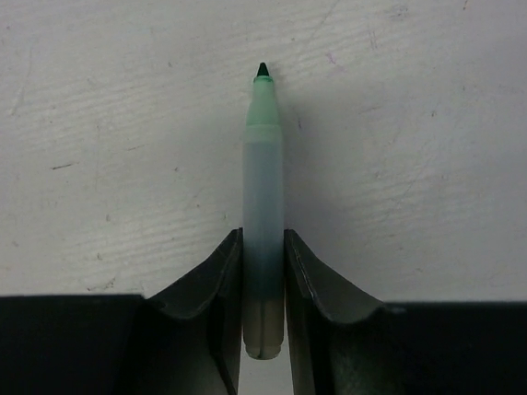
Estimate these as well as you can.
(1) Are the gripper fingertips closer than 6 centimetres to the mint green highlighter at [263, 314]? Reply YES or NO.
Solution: YES
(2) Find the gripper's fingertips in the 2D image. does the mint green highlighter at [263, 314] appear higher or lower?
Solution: lower
